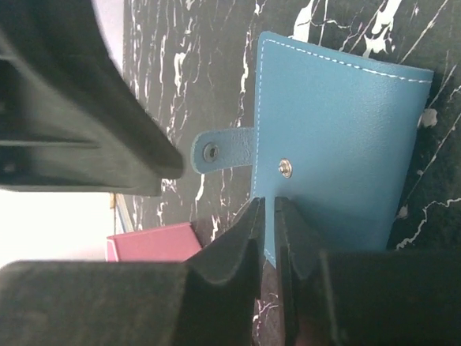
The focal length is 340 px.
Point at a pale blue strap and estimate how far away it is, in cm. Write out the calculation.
Pixel: (221, 150)
Endpoints: (191, 154), (253, 146)
Span in the image = sqrt((253 - 191)**2 + (154 - 146)**2) = 63 px
True span ~ 3.0 cm
Distance from the camera = focal length * true span / span in the image = 340 * 3.0 / 63 = 16.2 cm
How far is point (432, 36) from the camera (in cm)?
11.1
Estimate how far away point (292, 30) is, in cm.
17.2
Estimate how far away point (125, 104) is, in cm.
17.7
